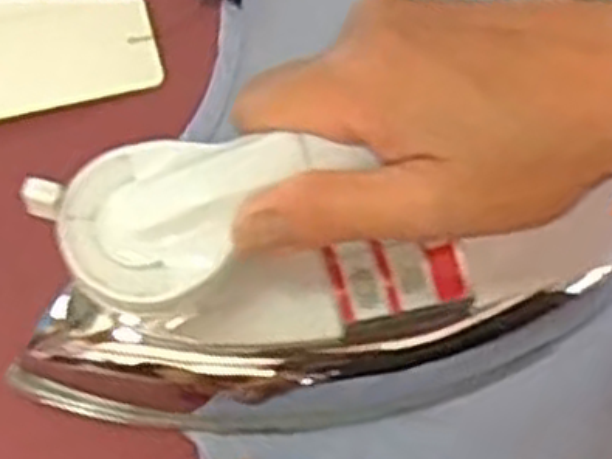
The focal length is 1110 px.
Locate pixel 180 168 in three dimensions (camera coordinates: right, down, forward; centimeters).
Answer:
(-3.8, -1.8, 33.5)

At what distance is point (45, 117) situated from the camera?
46.4cm

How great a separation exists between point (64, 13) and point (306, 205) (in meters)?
0.217

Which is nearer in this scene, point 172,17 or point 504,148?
point 504,148

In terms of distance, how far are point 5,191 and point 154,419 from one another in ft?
0.384

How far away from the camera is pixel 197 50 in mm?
481

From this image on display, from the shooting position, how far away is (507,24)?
0.319 m

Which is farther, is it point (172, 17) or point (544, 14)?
point (172, 17)

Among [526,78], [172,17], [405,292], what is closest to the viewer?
[526,78]

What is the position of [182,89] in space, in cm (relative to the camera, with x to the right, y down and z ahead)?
(-5.3, -6.0, 47.6)

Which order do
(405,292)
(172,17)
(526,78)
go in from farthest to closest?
1. (172,17)
2. (405,292)
3. (526,78)

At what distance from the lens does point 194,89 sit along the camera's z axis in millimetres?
475

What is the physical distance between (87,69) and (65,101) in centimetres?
1.7

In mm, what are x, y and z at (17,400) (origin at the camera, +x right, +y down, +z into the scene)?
(-111, 66, 416)

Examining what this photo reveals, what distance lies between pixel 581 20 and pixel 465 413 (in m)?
0.161

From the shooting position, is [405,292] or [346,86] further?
[405,292]

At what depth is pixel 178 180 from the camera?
33.3 cm

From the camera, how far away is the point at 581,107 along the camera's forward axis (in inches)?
11.92

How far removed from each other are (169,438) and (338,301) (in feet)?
0.298

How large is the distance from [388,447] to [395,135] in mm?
147

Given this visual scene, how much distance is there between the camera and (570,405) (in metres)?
0.418

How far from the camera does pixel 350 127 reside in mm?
316

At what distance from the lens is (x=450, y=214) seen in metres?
0.308
